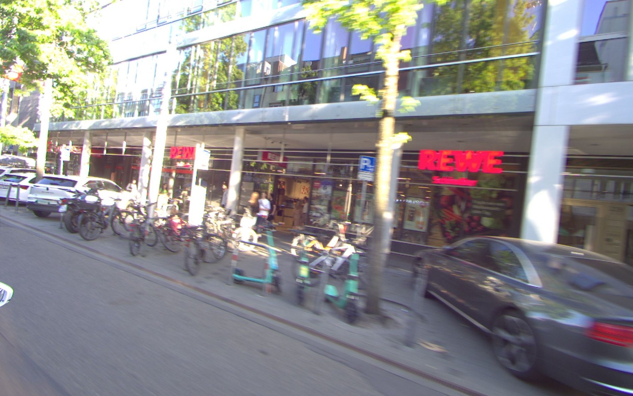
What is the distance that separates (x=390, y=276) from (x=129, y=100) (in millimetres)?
16009

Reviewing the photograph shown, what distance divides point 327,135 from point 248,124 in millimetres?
2977

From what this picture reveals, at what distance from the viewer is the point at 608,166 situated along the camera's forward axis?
30.8ft

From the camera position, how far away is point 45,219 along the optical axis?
451 inches

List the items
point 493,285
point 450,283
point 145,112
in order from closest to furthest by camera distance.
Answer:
point 493,285, point 450,283, point 145,112

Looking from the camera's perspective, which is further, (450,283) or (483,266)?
(450,283)

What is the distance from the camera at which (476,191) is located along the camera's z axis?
11.1 m

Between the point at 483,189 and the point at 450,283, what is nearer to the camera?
the point at 450,283

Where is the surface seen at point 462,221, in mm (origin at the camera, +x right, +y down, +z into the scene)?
(5012, 475, 11266)

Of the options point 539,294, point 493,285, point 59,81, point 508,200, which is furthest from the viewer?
point 59,81

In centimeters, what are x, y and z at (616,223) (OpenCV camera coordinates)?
(842, 46, 920)

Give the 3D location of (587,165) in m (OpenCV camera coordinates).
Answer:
(7.98, -1.17, 9.62)

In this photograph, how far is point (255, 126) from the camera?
39.3 feet

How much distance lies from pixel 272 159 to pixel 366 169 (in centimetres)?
568

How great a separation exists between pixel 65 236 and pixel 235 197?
5519 mm

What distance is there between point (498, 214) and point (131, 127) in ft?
54.7

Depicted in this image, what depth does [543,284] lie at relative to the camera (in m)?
3.68

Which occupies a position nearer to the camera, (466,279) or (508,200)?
(466,279)

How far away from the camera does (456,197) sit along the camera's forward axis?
1135 centimetres

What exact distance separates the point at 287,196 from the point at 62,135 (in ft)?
53.4

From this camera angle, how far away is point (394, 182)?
9.49 meters

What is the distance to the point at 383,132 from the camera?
17.5ft

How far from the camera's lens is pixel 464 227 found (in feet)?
36.8
